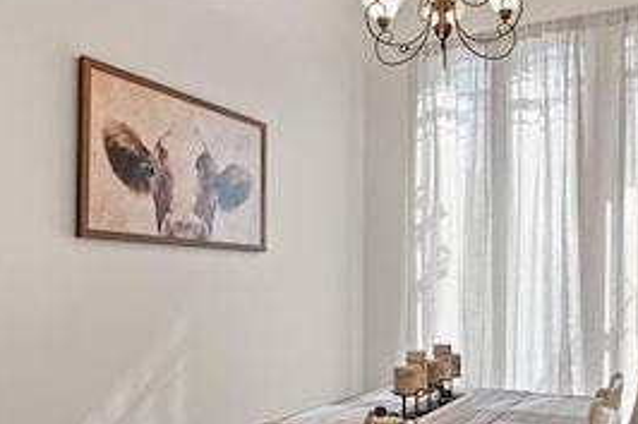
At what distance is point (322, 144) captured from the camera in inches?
166

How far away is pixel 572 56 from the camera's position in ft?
12.7

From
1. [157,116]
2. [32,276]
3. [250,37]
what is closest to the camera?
[32,276]

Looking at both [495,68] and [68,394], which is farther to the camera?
[495,68]

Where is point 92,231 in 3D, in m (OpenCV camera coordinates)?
(-0.86, 0.09, 2.62)

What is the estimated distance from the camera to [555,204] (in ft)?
12.6

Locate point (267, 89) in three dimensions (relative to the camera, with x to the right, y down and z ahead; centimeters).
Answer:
(-27, -65, 375)

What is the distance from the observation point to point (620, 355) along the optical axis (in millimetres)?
3575

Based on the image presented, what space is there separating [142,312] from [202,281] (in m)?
0.40

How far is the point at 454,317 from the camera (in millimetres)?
4168

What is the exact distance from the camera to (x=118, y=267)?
9.03ft

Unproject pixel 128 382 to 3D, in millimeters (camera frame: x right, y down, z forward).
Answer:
(-777, 711, 2753)

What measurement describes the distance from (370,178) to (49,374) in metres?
2.66

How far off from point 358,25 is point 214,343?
252cm

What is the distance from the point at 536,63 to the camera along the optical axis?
4.01 metres

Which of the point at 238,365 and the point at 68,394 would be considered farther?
the point at 238,365

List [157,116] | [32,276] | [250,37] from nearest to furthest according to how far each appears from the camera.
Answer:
[32,276]
[157,116]
[250,37]

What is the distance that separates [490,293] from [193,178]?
1964mm

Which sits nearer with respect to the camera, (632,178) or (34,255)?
(34,255)

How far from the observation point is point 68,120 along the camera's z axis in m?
2.60

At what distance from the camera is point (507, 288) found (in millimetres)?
3964

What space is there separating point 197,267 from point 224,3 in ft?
4.35

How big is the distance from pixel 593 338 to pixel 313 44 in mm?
2409
